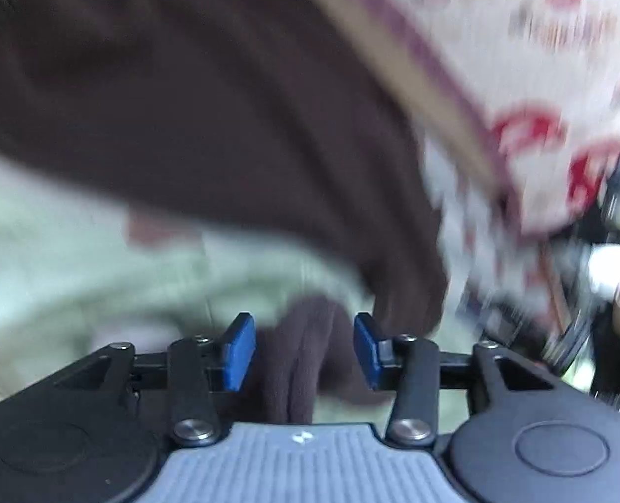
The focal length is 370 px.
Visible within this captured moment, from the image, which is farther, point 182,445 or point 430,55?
point 430,55

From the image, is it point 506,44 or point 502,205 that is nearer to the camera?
point 506,44

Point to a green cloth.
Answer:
(48, 266)

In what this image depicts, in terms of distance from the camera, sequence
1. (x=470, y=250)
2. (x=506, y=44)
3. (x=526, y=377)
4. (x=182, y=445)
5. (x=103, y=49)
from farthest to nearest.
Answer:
(x=470, y=250) > (x=506, y=44) > (x=103, y=49) > (x=526, y=377) > (x=182, y=445)

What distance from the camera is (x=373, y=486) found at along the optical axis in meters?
0.050

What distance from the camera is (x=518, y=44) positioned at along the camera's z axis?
534 mm

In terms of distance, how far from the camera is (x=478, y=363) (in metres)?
0.088

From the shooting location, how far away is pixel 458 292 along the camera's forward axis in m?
0.756

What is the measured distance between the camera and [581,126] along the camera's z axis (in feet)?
2.230

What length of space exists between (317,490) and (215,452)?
2.0 centimetres

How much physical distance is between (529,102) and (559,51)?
0.143 meters

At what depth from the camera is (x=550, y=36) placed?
0.502 metres

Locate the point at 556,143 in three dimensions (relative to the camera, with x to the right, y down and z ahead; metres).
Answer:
(0.604, -0.263, 0.739)

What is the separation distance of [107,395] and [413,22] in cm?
65.4

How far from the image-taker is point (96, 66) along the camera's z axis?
26.8 cm

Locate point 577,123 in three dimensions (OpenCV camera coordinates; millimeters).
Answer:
(633, -301, 674)

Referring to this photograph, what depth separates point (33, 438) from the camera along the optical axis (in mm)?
49
